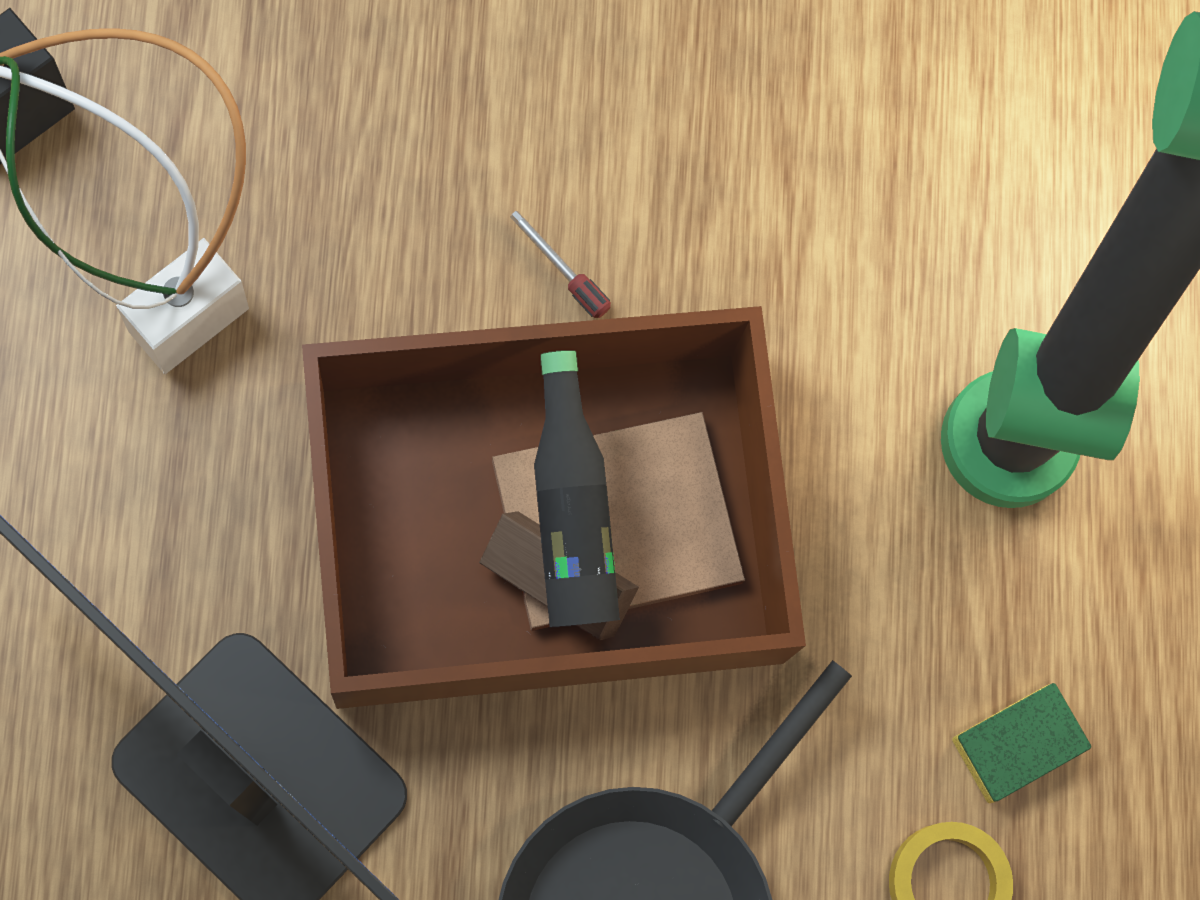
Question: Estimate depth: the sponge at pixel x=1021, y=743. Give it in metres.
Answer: Around 1.91 metres

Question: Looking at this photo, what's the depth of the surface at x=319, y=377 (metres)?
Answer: Around 1.86 metres

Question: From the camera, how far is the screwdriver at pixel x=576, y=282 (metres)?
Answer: Around 1.98 metres

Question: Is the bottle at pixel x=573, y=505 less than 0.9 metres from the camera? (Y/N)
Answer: N

